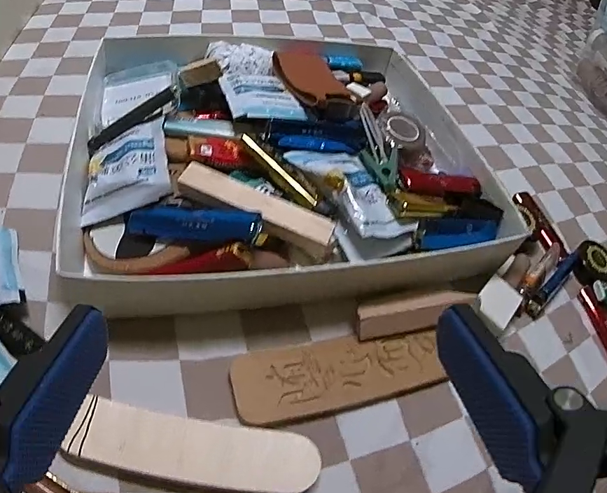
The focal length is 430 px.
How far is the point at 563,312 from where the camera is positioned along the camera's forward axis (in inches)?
12.28

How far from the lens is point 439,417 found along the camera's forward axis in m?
0.239

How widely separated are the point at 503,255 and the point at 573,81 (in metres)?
0.574

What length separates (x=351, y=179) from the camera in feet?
0.964

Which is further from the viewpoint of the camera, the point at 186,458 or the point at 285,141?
the point at 285,141

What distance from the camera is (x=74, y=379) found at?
8.9 cm

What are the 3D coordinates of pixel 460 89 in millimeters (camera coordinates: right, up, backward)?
(207, 197, -504)

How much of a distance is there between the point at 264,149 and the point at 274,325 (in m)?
0.115

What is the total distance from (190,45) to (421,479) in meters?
0.403

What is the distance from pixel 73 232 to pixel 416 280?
0.728ft

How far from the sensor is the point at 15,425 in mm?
62

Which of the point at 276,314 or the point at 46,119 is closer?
the point at 276,314

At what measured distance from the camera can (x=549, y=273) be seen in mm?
318

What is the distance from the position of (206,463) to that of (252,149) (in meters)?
0.194

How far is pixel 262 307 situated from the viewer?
261mm

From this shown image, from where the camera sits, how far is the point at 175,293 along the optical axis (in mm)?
221

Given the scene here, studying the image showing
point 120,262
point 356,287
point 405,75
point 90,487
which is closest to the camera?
point 90,487

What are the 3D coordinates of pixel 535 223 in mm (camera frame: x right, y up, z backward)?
(212, 15, -352)

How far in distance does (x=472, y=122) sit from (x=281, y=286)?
343 millimetres

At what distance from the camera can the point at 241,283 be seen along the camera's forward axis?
22.7cm

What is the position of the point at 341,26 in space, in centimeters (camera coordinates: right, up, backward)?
(5.7, 30.2, -53.8)

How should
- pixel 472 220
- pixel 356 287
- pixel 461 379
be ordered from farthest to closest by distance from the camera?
pixel 472 220 → pixel 356 287 → pixel 461 379

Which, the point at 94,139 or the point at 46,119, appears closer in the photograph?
the point at 94,139
